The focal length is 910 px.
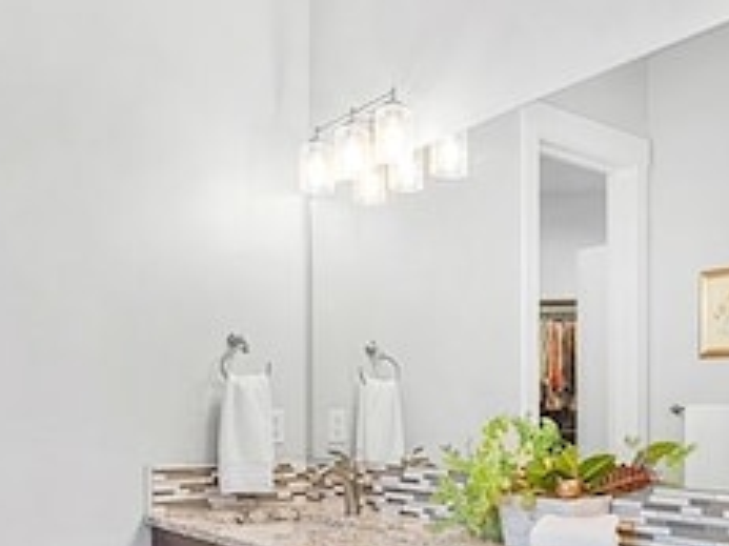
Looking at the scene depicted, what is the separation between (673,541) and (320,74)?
6.83 feet

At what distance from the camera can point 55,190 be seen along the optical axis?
2.80 m

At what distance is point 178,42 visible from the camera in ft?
10.1

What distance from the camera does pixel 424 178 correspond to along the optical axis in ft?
9.14

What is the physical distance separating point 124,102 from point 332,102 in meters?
0.66

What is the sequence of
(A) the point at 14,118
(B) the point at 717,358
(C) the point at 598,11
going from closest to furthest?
(B) the point at 717,358 < (C) the point at 598,11 < (A) the point at 14,118

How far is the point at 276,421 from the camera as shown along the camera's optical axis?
3069 mm

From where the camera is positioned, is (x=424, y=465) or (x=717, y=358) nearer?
(x=717, y=358)

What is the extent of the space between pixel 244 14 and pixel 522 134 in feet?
4.06

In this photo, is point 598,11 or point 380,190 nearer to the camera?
point 598,11

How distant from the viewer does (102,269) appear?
284 cm

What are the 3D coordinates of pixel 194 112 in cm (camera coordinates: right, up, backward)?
(-51, 48, -309)

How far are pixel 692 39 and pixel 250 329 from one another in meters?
1.70

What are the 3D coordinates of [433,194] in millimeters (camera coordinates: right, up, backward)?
(218, 219, -2740)

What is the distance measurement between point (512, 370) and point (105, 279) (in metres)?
1.26

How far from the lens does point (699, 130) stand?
1.93 m

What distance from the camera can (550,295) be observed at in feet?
7.39

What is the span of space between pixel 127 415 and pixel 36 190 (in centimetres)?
68

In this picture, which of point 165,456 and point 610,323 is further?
point 165,456

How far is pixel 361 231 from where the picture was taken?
300 centimetres

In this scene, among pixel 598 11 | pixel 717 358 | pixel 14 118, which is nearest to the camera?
pixel 717 358

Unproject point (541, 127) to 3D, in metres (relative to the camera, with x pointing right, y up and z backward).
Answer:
(0.46, 0.36, -2.36)

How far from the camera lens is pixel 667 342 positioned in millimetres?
1922
